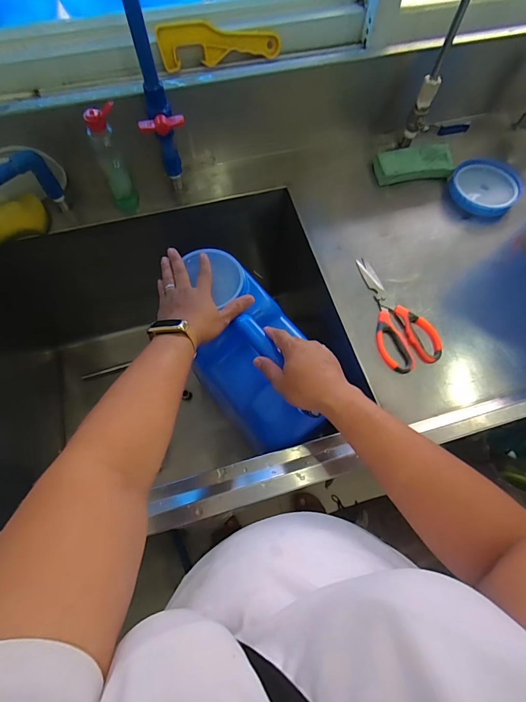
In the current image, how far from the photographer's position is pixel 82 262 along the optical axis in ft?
2.641

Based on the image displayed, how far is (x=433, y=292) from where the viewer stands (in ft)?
1.971

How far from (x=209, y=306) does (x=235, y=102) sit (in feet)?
1.507

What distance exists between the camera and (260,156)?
77.2cm

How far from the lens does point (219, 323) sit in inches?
19.58

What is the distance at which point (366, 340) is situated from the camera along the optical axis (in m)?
0.561

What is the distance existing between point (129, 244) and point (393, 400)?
69.3cm

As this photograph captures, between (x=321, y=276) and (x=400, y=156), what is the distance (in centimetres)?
30.3

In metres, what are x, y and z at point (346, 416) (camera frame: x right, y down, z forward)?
(0.090, 0.070, 0.387)

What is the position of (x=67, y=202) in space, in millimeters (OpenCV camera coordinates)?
(-353, -268, 651)

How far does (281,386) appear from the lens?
44.5 centimetres

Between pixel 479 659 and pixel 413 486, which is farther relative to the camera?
pixel 413 486

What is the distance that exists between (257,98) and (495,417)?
712 millimetres

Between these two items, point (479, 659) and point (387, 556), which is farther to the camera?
point (387, 556)

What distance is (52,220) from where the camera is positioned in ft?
2.109

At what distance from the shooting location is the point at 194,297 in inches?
19.77

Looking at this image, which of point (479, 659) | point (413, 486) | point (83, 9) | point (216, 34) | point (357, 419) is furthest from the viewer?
point (83, 9)

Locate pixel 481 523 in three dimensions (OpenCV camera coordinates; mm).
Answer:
(187, 147, 307)

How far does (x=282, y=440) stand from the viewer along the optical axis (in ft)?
1.699

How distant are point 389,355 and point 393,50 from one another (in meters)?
0.533

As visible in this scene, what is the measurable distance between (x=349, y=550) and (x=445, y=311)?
1.353 feet

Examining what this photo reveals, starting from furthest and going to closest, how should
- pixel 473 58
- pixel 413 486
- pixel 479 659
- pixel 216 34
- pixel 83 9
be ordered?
pixel 473 58
pixel 83 9
pixel 216 34
pixel 413 486
pixel 479 659

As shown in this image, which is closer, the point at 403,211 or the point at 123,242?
the point at 403,211
